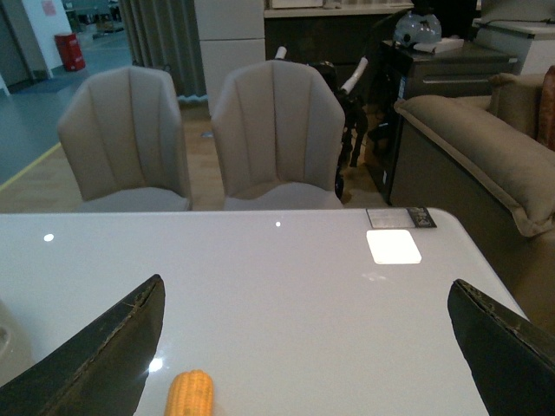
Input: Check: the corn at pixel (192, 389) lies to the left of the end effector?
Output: yes
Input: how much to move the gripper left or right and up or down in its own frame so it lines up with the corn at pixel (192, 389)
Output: 0.102 meters left; 0.288 meters down
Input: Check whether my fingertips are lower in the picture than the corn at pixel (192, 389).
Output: no
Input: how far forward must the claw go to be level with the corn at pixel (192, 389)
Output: 0.152 meters
